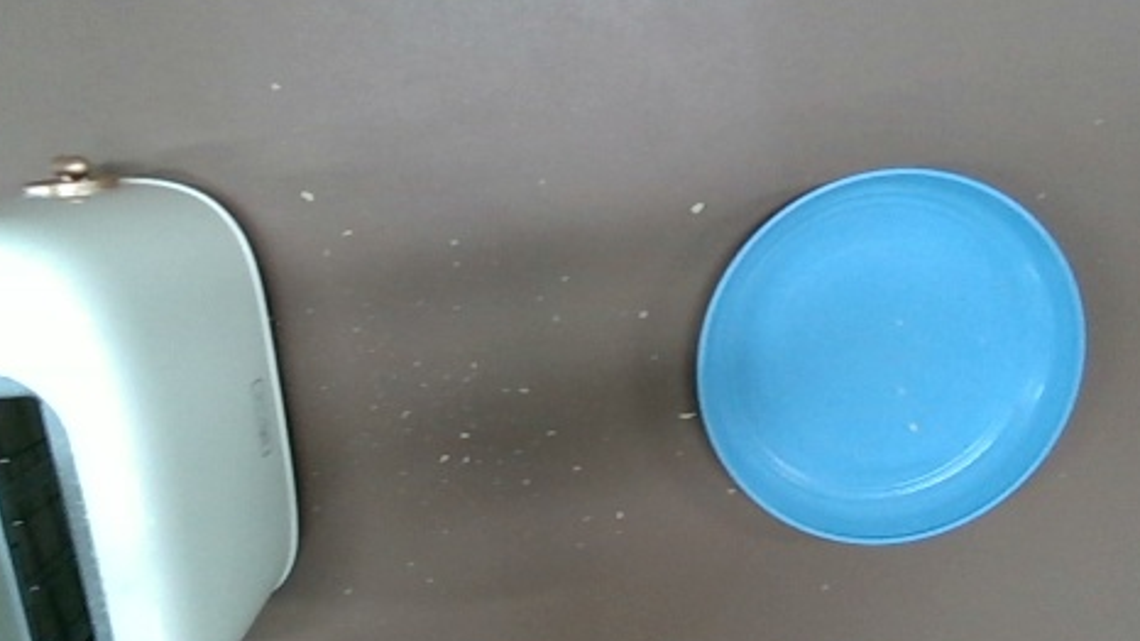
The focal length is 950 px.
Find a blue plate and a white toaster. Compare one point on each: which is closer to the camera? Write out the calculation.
Blue plate: pixel (889, 355), depth ≈ 49.9 cm
White toaster: pixel (165, 395), depth ≈ 37.3 cm
Compare the depths: 37.3 < 49.9
Closer to the camera: white toaster
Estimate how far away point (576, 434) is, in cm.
51.3
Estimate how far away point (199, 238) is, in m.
0.439
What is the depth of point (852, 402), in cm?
50.5
